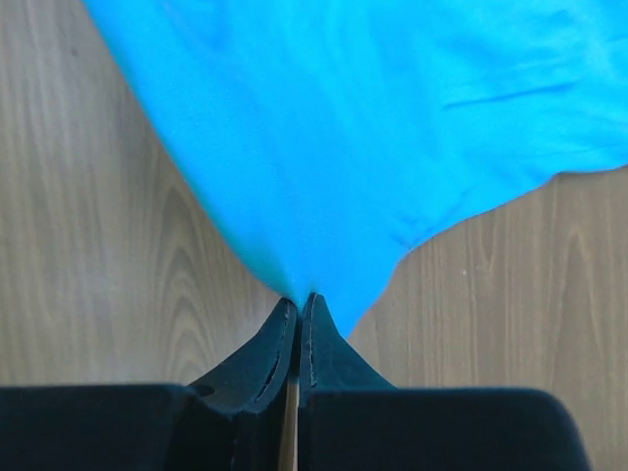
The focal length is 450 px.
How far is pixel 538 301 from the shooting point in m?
0.323

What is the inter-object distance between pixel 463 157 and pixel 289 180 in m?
0.120

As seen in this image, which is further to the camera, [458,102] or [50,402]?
[458,102]

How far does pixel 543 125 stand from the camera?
311 mm

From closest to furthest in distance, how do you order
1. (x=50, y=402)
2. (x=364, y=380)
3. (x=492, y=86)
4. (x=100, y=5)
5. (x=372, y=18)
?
1. (x=50, y=402)
2. (x=364, y=380)
3. (x=100, y=5)
4. (x=372, y=18)
5. (x=492, y=86)

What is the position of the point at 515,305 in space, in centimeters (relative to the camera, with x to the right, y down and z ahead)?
(14.6, 5.0, 31.9)

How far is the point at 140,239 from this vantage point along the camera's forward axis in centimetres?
26.6

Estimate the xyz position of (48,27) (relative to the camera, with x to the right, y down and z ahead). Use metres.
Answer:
(-0.147, -0.115, 0.250)

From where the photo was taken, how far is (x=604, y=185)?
329 millimetres

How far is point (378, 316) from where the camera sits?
0.979ft

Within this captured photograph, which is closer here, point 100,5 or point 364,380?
point 364,380

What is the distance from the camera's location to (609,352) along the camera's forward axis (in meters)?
0.339

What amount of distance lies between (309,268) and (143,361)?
0.382ft

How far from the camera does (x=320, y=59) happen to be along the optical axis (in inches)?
11.00

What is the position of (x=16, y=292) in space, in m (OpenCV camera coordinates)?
(-0.170, 0.033, 0.254)

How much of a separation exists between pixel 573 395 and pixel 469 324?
0.360 ft

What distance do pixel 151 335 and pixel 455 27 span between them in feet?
0.901

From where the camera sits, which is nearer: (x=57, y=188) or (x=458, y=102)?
(x=57, y=188)

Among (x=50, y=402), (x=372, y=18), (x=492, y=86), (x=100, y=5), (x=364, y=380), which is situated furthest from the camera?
(x=492, y=86)

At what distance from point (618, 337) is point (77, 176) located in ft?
1.306

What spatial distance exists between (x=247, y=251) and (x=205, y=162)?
0.195 ft

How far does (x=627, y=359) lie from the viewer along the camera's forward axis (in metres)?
0.342

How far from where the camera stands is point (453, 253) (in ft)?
1.006
